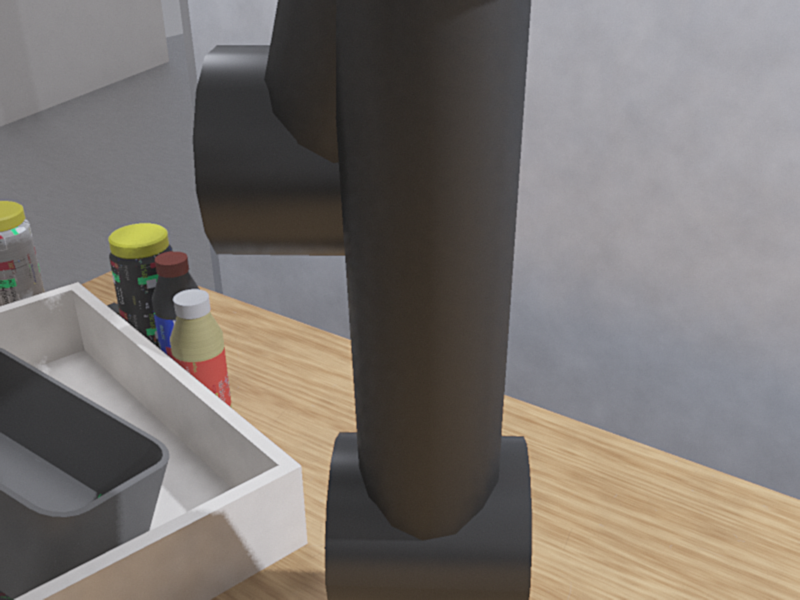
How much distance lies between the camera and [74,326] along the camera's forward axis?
0.910 m

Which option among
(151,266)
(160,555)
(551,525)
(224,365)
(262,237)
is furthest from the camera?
(151,266)

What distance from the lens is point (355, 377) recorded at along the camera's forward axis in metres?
0.436

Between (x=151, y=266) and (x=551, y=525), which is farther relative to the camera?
(x=151, y=266)

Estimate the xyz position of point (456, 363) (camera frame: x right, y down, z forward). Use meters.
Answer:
(0.025, 0.029, 0.394)

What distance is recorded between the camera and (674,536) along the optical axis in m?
0.677

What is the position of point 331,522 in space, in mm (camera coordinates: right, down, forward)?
(-37, 119, 468)

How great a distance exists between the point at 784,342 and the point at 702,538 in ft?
0.829

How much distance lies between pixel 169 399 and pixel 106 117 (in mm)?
4232

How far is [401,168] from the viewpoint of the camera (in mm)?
338

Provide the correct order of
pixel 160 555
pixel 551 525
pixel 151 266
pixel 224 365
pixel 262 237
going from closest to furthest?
pixel 262 237
pixel 160 555
pixel 551 525
pixel 224 365
pixel 151 266

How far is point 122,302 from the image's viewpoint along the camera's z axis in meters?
0.868

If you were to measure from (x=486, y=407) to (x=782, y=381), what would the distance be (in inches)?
21.34

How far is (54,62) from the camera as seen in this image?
4810 millimetres

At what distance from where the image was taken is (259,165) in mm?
381

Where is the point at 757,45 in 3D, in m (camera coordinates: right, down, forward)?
(0.304, -0.216, 0.744)

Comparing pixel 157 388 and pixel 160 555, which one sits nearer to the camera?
pixel 160 555

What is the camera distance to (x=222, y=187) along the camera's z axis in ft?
1.262

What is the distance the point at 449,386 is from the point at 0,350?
466 millimetres

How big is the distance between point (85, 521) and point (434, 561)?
25.1 centimetres

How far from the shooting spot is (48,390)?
699 millimetres

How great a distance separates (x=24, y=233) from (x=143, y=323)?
6.60 inches
